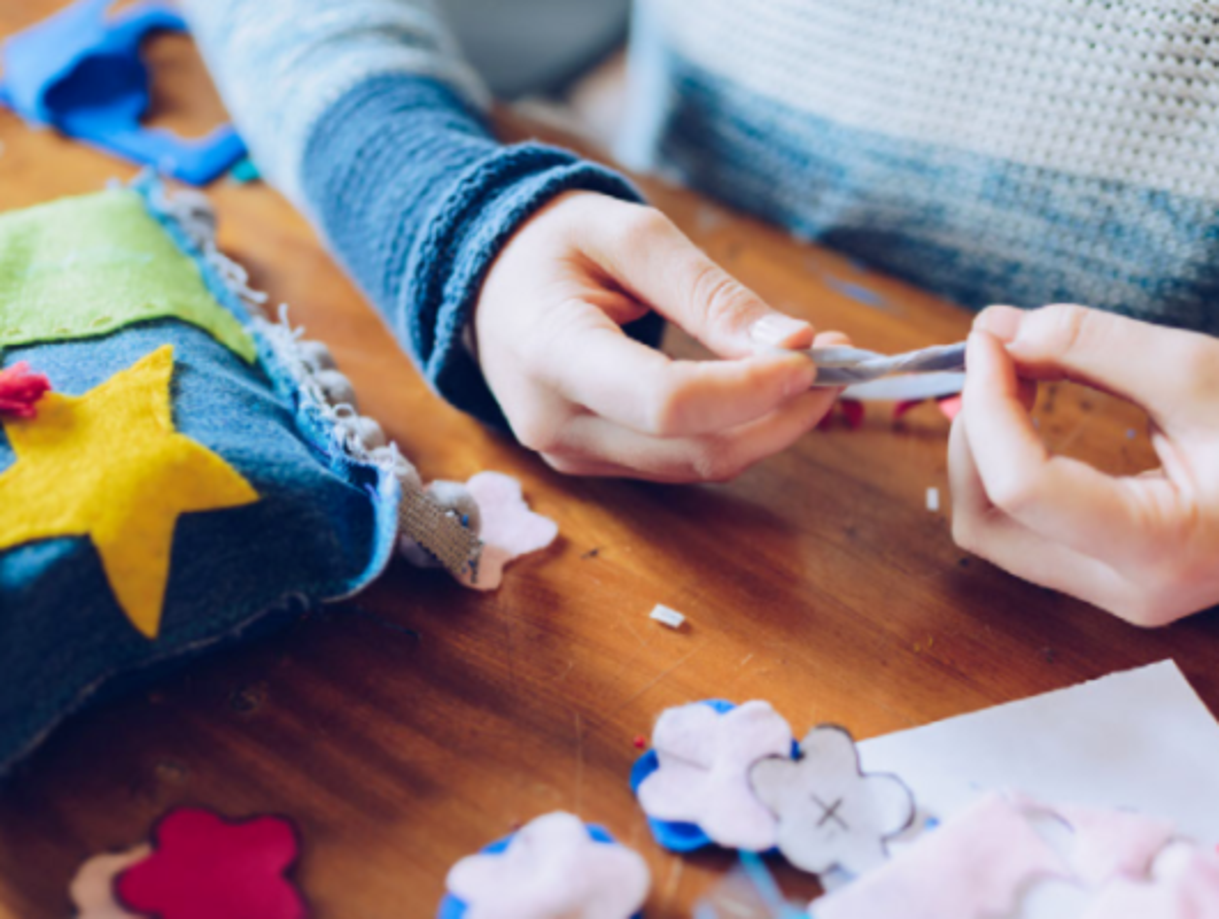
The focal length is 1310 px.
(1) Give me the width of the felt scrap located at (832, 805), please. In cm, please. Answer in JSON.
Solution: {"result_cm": 4.7}
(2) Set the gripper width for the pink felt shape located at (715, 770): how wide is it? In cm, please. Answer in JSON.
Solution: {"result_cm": 4.2}
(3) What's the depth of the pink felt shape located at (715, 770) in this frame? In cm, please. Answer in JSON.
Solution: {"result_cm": 42.4}
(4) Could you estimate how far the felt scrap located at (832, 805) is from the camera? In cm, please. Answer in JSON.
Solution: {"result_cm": 41.7}
